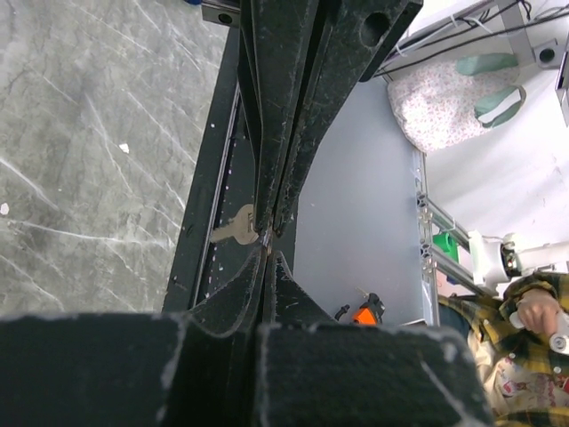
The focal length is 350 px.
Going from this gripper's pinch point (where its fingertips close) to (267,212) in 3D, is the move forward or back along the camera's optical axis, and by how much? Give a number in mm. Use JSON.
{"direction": "back", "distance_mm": 21}

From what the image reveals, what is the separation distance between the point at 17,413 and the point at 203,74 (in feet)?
1.40

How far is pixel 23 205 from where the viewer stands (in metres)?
0.25

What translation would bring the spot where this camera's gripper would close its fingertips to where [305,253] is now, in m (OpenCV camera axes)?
(0.035, 0.032, 0.311)

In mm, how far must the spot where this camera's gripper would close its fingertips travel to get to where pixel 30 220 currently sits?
206

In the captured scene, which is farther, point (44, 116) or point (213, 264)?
point (213, 264)

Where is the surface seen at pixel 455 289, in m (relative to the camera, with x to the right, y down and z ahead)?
(0.509, 0.218, 1.021)

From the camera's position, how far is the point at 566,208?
1452 mm

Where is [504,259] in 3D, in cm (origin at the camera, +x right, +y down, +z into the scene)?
(57.6, 11.3, 89.7)

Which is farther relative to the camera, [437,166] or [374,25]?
[437,166]

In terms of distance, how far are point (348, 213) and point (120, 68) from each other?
0.37 metres

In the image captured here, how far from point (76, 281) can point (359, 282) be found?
394mm

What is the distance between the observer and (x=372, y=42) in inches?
3.89

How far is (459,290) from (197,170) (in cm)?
93.5

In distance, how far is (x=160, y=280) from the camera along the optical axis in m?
0.31

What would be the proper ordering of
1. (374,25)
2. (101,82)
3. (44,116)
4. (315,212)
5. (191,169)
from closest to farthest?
1. (374,25)
2. (44,116)
3. (101,82)
4. (191,169)
5. (315,212)

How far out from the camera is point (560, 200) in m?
1.41

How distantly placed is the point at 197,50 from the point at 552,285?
924 millimetres

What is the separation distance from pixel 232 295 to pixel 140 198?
10.04 inches

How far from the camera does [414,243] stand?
28.69 inches

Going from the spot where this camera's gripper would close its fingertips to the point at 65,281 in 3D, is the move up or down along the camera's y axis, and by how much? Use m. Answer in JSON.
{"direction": "down", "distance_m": 0.032}

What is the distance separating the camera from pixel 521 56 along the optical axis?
0.68m

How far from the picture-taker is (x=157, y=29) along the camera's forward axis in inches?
14.70

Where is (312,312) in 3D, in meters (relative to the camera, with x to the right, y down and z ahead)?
(0.007, 0.023, 0.082)

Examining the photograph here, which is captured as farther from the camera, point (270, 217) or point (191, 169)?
point (191, 169)

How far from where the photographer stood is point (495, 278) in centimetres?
89.5

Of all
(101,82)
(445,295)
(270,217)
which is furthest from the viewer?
(445,295)
